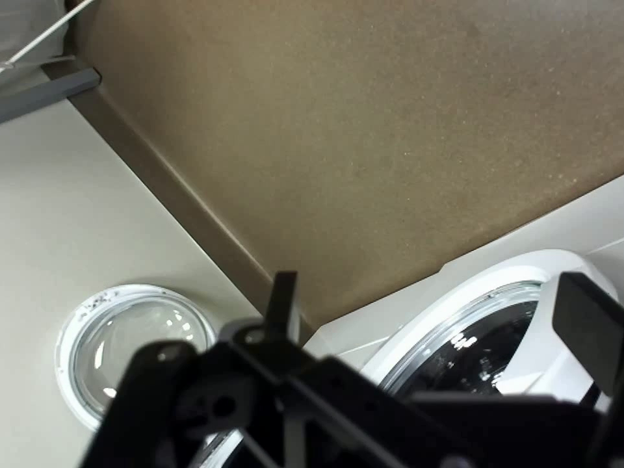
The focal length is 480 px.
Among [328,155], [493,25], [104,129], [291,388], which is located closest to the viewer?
[291,388]

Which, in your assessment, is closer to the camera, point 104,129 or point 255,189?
point 255,189

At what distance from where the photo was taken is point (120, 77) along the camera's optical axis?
1.80 m

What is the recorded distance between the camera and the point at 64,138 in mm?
1786

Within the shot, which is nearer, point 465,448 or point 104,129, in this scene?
point 465,448

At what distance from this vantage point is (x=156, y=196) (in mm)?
1879

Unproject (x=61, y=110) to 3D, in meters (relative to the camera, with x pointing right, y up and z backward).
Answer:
(-0.927, 0.457, -1.822)

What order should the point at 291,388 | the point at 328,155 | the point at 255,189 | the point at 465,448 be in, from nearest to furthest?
1. the point at 465,448
2. the point at 291,388
3. the point at 328,155
4. the point at 255,189

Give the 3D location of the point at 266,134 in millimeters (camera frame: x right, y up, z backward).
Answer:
(-143, 312, -1512)

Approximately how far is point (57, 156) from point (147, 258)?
47.7cm

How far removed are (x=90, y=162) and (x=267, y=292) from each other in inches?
32.23

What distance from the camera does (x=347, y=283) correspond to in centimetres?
168.0

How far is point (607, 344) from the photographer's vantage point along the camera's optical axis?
0.12 metres

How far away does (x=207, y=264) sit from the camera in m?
1.87

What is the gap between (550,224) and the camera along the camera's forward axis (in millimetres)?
990

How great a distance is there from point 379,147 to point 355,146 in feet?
0.25

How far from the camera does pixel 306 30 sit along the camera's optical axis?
1225mm

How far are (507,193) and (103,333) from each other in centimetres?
127.9

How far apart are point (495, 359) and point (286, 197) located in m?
1.00

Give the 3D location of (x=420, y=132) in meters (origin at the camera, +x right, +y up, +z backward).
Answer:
(0.272, 0.255, -1.184)

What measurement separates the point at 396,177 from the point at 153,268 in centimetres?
96.3

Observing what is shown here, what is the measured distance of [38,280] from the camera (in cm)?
155.6

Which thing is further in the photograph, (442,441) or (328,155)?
(328,155)
